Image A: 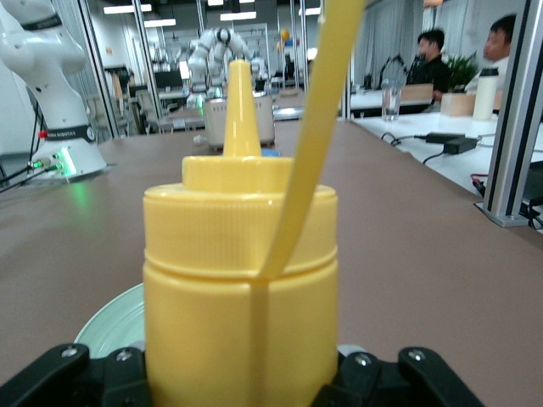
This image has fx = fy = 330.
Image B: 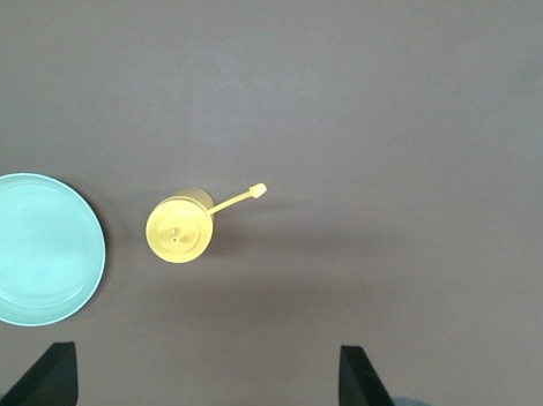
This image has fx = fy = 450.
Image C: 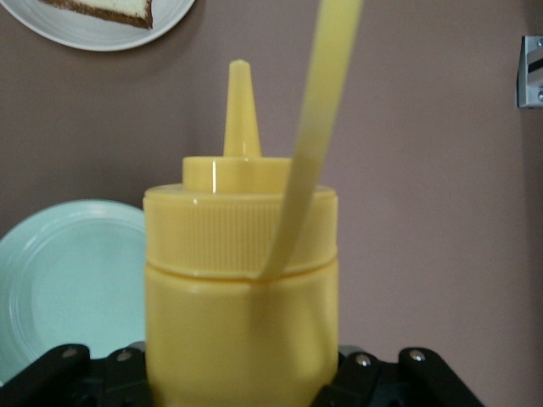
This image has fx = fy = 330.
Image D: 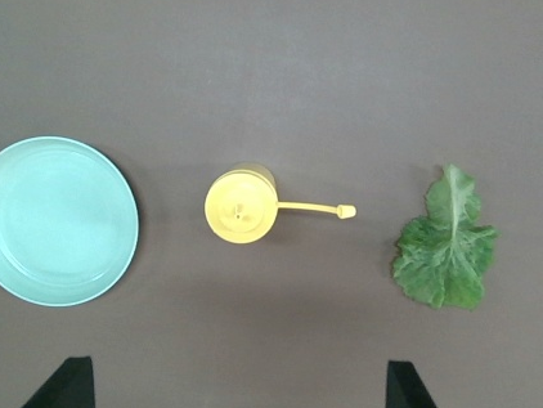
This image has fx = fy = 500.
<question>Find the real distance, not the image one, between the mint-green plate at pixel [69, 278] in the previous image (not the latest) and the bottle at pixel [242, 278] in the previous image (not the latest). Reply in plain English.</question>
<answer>That's roughly 30.3 cm.</answer>
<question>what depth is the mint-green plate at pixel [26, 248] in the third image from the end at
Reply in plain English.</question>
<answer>Approximately 56.6 cm.</answer>
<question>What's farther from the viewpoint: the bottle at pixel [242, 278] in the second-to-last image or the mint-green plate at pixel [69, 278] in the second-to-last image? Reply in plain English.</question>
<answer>The mint-green plate, it's more distant.</answer>
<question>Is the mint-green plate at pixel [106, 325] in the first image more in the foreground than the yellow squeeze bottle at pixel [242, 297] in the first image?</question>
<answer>No.</answer>
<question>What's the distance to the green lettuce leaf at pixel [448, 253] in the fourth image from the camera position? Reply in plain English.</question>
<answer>Somewhere near 57.3 cm.</answer>
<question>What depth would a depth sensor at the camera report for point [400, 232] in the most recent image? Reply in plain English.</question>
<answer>Its depth is about 59.1 cm.</answer>
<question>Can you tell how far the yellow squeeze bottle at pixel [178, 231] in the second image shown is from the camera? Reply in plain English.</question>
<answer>Estimated at 40.9 cm.</answer>
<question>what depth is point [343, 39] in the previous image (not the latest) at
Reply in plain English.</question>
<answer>34.3 cm from the camera.</answer>
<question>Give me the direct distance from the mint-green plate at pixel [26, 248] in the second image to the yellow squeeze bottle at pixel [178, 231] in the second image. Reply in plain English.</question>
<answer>Approximately 28.4 cm.</answer>
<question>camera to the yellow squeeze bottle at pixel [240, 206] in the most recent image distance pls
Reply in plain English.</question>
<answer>41.8 cm from the camera.</answer>
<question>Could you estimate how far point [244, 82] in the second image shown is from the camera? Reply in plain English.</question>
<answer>56.9 cm.</answer>
